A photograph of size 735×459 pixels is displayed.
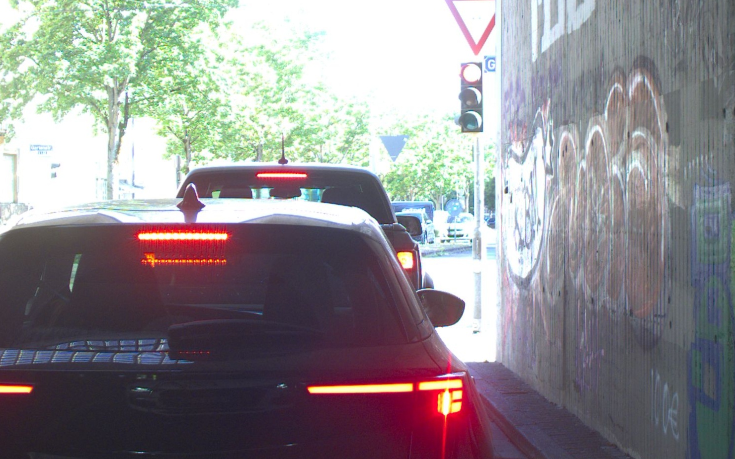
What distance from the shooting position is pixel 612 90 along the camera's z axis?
10633 mm

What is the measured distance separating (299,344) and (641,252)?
5.44 m

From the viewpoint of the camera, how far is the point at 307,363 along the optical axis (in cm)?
449

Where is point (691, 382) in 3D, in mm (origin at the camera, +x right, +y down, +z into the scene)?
(1605, 754, 8456)

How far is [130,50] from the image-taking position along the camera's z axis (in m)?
54.7

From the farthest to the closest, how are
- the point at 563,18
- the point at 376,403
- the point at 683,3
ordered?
the point at 563,18
the point at 683,3
the point at 376,403

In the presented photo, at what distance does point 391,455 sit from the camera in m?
4.38

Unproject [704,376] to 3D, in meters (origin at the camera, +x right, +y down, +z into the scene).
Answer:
(1.61, 0.70, 8.16)

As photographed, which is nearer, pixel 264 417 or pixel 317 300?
pixel 264 417

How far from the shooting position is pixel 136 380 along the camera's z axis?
4.36 m

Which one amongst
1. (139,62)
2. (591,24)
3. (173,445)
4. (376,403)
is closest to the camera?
(173,445)

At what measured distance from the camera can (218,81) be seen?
194 ft

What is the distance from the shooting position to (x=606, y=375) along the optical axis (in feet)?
35.8

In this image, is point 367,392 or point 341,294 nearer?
point 367,392

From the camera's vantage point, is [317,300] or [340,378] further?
[317,300]

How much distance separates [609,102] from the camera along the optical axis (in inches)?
421

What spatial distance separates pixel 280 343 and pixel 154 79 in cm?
5532

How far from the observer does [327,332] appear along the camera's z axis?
459 centimetres

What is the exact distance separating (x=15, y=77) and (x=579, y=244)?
56094mm

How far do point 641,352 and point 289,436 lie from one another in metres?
5.68

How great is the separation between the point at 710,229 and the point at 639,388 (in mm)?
1931

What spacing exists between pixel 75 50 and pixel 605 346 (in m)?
45.0

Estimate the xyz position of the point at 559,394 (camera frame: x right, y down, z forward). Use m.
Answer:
(1.42, 1.21, 12.62)
